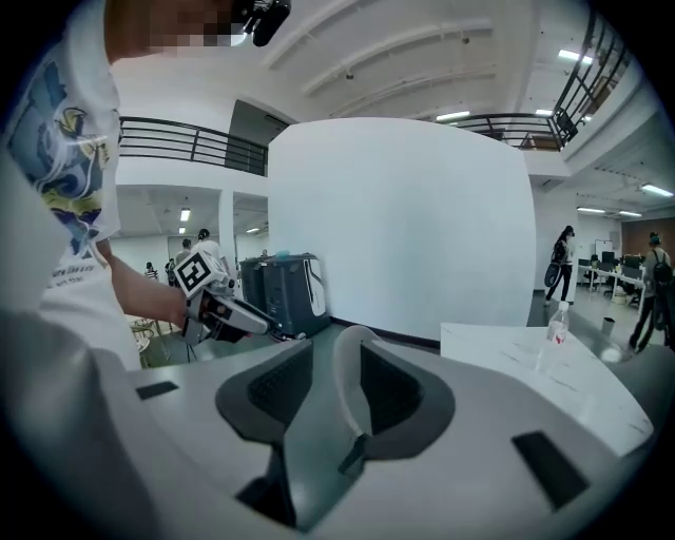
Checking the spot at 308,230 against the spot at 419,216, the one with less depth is the spot at 419,216.
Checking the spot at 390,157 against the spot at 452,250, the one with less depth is the spot at 452,250.
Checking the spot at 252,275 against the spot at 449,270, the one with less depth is the spot at 449,270.
